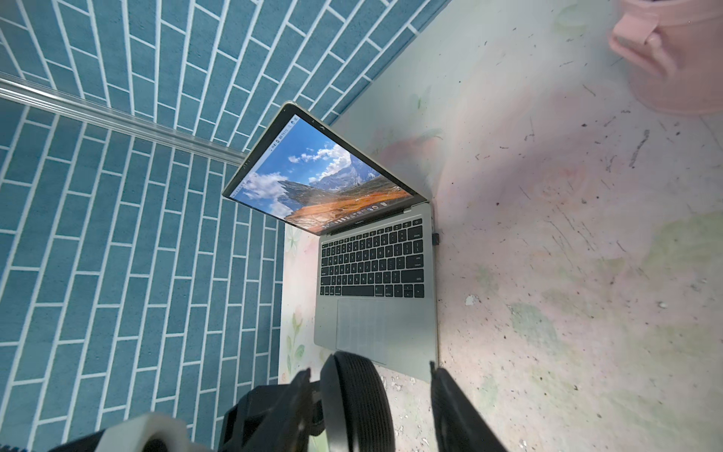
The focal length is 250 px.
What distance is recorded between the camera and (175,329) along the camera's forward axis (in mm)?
590

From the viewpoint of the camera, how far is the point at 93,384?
494mm

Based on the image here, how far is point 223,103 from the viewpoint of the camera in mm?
585

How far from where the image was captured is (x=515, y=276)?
0.260 m

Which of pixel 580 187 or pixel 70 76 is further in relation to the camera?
pixel 70 76

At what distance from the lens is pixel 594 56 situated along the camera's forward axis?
23.4cm

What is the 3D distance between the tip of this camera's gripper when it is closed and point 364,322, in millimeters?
338

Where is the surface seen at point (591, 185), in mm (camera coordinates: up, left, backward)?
(40, -199, -223)

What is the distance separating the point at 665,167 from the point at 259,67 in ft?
1.949

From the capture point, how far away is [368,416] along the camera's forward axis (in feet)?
0.373

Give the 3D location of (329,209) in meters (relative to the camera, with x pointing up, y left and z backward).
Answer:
(0.038, 0.058, -0.425)

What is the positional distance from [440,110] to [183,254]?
0.657m

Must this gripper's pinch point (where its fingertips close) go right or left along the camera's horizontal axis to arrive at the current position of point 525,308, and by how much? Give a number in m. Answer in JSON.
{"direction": "right", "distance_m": 0.157}

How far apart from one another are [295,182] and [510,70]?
0.295 m

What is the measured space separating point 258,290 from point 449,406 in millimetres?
731

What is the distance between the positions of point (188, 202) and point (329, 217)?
454 millimetres

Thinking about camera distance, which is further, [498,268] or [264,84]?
[264,84]

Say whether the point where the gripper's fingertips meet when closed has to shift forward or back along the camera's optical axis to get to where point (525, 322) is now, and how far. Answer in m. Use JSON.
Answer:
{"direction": "forward", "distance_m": 0.153}

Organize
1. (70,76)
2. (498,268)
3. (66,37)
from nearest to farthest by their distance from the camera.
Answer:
(498,268), (66,37), (70,76)

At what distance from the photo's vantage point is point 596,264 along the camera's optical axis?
21.3 cm

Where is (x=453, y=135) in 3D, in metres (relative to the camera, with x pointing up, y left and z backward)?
(0.124, -0.119, -0.341)

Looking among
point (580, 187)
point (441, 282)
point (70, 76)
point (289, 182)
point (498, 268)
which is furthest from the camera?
point (70, 76)

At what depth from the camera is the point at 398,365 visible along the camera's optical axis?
35.4 cm

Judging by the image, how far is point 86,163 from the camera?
0.561m

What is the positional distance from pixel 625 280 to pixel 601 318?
0.033m

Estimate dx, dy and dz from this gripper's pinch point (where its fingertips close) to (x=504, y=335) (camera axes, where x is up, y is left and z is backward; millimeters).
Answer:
(-46, -142, -165)

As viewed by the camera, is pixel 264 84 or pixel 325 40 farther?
pixel 264 84
